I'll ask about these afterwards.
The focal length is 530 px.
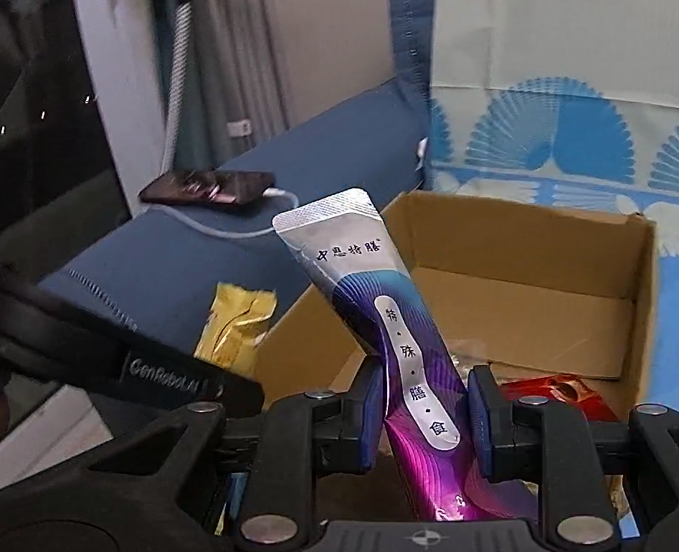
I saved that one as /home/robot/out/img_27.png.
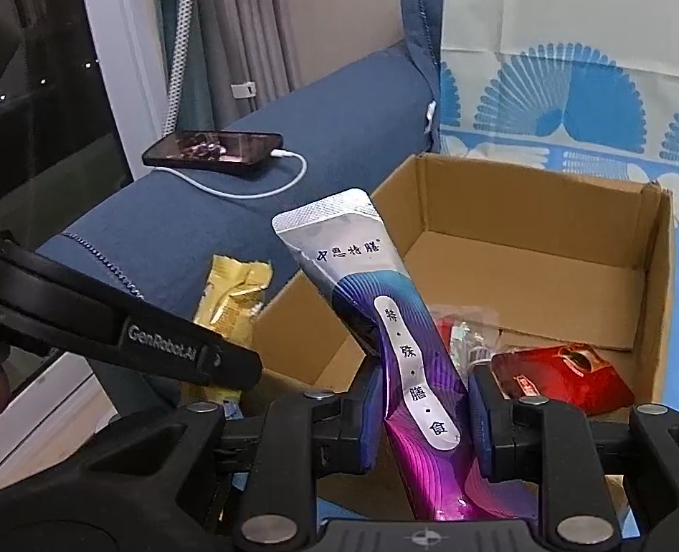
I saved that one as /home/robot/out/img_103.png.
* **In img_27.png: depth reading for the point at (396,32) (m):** 0.837
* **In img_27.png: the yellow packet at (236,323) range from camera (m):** 0.237
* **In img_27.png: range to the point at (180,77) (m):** 0.916
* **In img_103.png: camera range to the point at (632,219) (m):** 0.485
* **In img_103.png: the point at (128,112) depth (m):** 1.207
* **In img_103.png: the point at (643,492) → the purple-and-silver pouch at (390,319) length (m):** 0.086
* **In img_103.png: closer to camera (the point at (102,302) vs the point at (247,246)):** point at (102,302)
